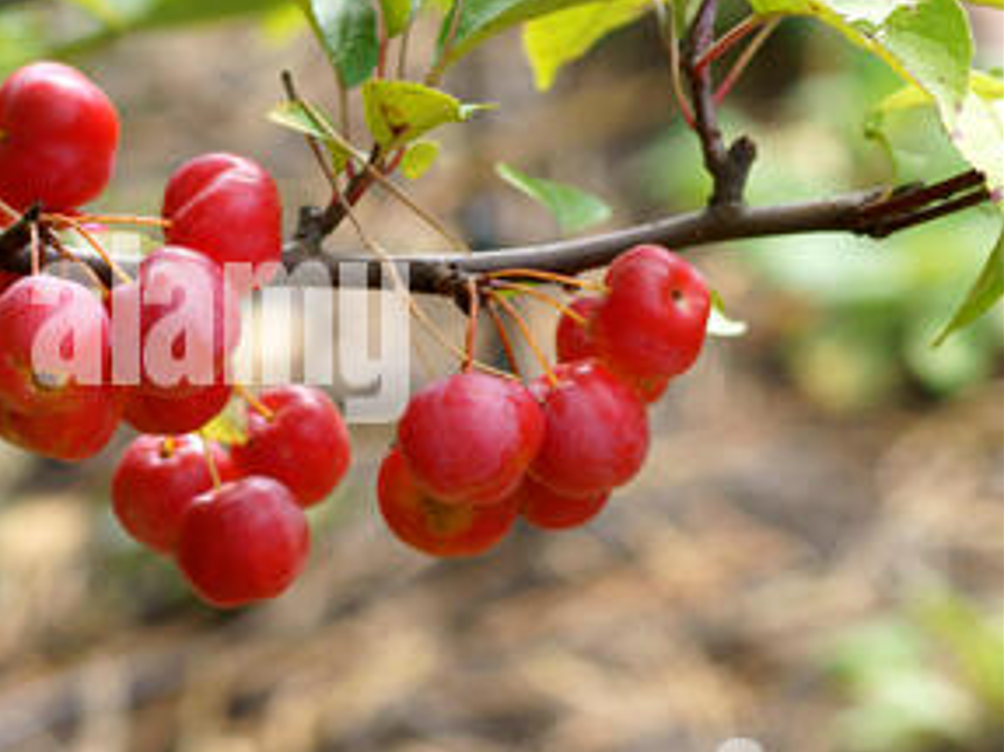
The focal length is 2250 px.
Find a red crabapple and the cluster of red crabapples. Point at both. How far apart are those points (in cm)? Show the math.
Red crabapple: at (50, 138), depth ≈ 32.5 cm
Cluster of red crabapples: at (190, 344), depth ≈ 29.2 cm
Offset in the image plane ≈ 3.7 cm
Depth offset = 32.5 − 29.2 = 3.3 cm
Total distance = √(offset in the image plane² + depth offset²) = √(3.7² + 3.3²) = 5.0 cm
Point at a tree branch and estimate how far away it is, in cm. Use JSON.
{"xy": [306, 253], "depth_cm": 32.3}
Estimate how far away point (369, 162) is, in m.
0.318
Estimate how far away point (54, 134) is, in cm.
32.5
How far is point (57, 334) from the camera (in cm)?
28.9
